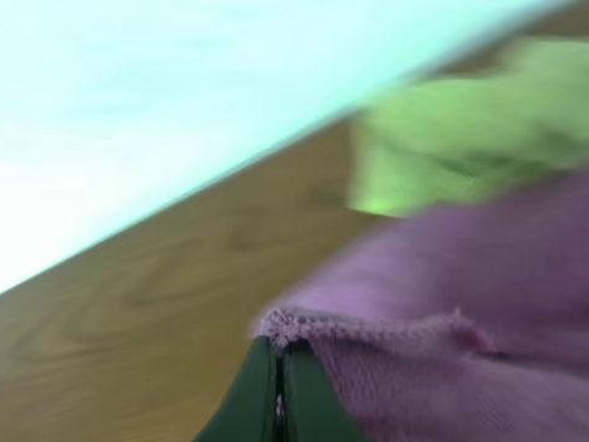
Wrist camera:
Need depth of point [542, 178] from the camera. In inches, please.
10 in.
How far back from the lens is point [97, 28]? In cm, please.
31 cm.
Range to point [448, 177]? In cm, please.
30 cm.
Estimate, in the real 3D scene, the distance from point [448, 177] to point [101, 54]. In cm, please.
30 cm.
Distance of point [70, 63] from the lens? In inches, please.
13 in.
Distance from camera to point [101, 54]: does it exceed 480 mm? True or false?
False.
